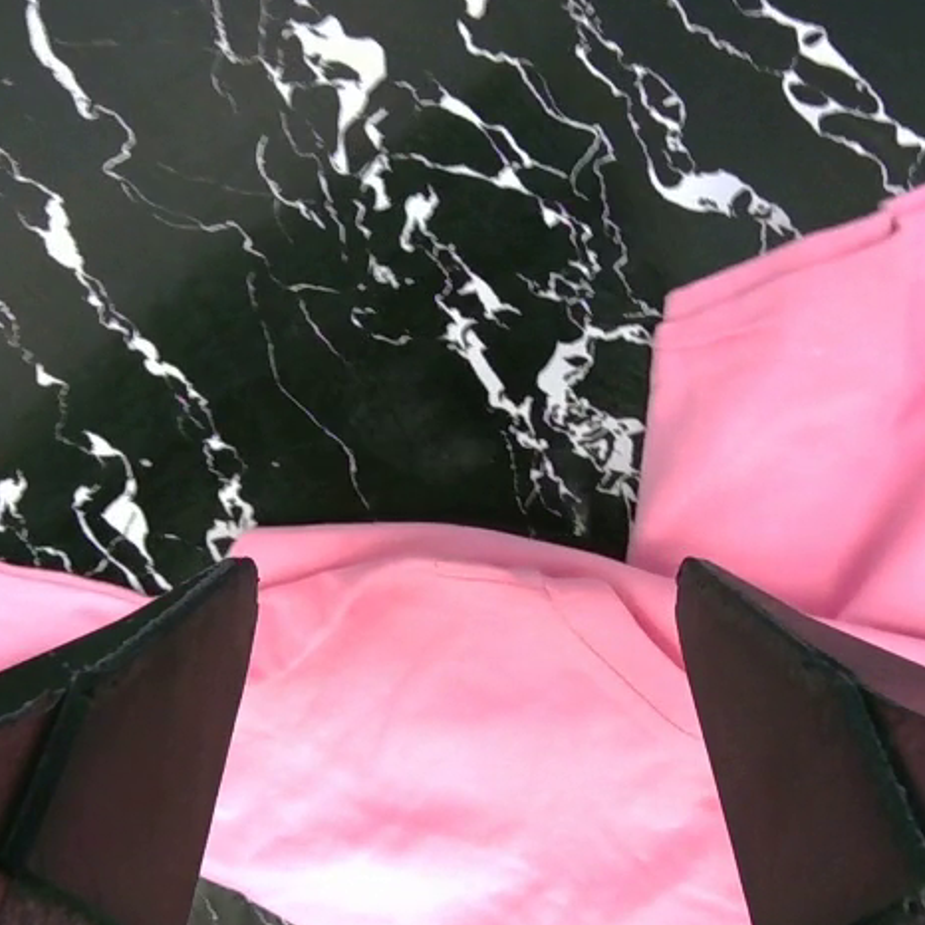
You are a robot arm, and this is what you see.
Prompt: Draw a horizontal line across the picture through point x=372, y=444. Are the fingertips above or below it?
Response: Below.

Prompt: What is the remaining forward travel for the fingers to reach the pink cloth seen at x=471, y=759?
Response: About 19 mm.

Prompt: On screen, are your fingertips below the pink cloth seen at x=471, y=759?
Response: No.

